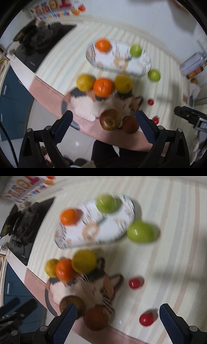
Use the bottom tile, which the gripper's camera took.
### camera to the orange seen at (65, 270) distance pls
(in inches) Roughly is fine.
Around 11 in.

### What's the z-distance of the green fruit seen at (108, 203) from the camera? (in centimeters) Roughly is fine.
I'd estimate 27 cm.

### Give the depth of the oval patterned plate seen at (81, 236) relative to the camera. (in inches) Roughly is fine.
Depth: 13 in.

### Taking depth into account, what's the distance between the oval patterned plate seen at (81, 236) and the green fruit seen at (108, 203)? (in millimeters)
Roughly 129 mm in a straight line.

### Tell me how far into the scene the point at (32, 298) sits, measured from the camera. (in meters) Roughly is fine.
I'd estimate 0.16 m.

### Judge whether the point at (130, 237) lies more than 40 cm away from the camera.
No.

